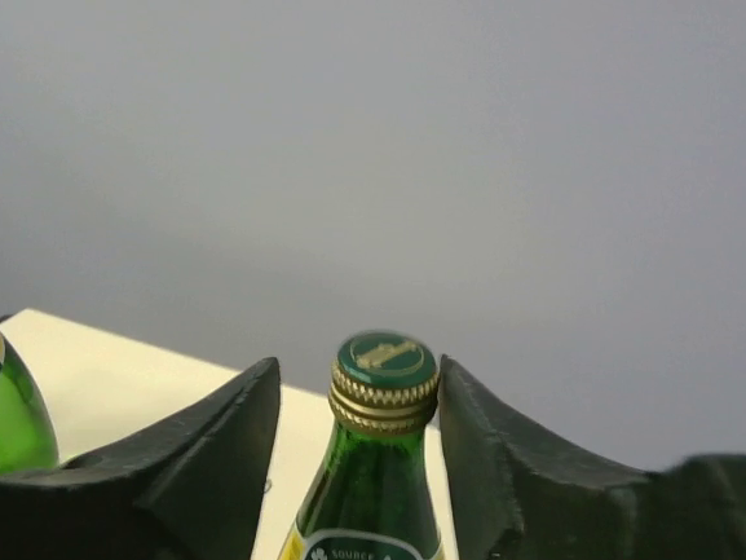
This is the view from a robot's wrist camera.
A scan reads the image's pixels row by row starting from the bottom. Which does it reach first, the bottle near [360, 559] or the green cap near [385, 378]?
the bottle
Taking image rows numbered from the bottom, is the row of the bottle near [360, 559] minus the row of the green cap near [385, 378] positive or negative?
negative
